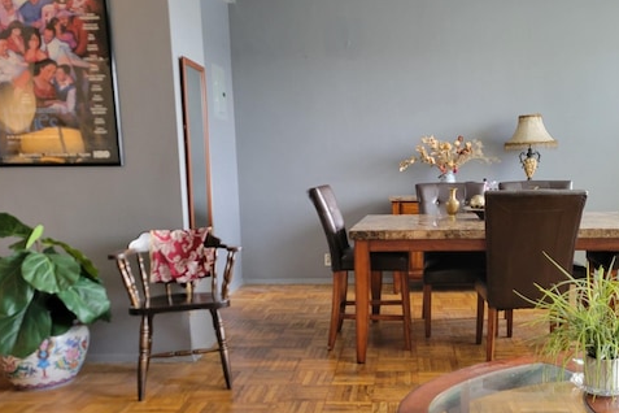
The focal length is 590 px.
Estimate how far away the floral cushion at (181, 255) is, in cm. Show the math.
Edge pixels: (148, 254), (214, 254)
Real size: about 32.3 cm
Size in pixels = 214 - 148 = 66 px
Distance = focal length * real size / size in pixels = 590 * 32.3 / 66 = 288.7 cm
